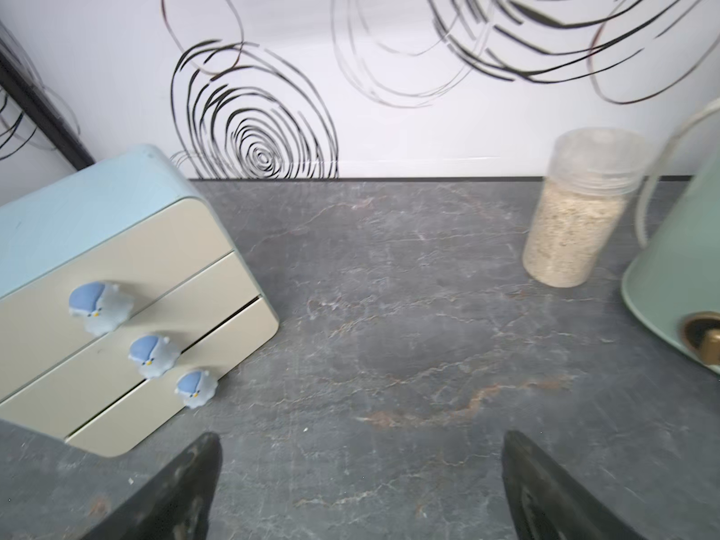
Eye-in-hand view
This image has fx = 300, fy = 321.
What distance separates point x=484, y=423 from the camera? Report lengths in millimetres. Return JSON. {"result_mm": 235}
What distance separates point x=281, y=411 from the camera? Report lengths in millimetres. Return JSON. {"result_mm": 269}
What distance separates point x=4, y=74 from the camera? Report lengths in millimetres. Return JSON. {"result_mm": 541}
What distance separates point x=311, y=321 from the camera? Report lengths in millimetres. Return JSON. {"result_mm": 326}
